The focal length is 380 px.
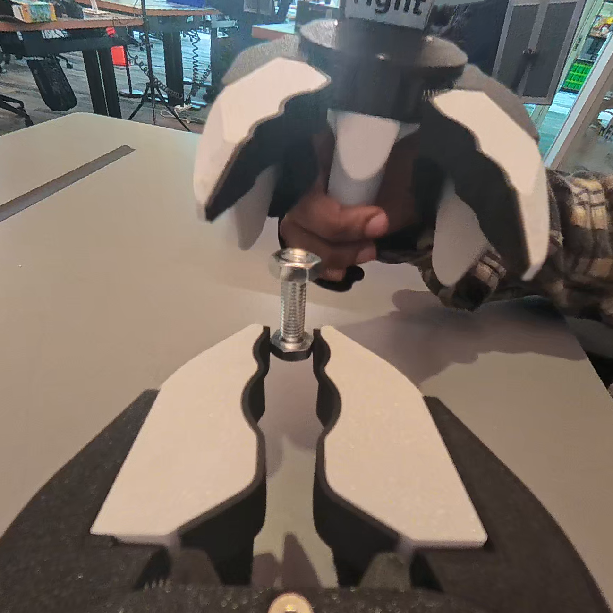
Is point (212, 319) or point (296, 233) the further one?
point (212, 319)

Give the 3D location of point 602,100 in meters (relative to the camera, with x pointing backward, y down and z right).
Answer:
(-3.580, -1.690, 2.491)

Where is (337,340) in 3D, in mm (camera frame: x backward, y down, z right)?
(-116, 11, 9)

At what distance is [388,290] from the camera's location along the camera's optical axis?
0.39 meters

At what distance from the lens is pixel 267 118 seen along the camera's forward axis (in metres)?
0.13

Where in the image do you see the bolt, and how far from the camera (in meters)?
[289, 307], 0.117 meters

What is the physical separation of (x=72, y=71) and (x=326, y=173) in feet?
18.84

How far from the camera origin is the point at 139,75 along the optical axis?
4.78 metres

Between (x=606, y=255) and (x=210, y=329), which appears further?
(x=606, y=255)

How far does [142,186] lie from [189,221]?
0.12 m

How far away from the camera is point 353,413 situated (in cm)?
8.6

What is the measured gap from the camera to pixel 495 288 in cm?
32.6

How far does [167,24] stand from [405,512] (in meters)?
3.83

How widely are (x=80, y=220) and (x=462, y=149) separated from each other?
40.5 centimetres

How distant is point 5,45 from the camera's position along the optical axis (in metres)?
1.93

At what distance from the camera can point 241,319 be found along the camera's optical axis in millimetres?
318

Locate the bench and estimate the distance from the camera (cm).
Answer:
[38, 346], 26.0 cm

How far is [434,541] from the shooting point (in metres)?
0.06
